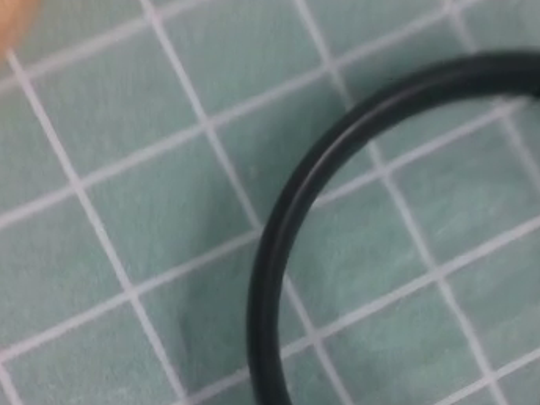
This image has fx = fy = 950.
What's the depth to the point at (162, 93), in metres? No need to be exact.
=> 0.33 m
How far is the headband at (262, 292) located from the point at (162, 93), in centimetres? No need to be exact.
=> 8 cm
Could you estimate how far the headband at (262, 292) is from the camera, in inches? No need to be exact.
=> 11 in
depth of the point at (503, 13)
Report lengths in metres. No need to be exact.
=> 0.35 m
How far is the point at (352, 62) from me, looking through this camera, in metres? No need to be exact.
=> 0.34 m
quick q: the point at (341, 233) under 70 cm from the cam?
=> yes
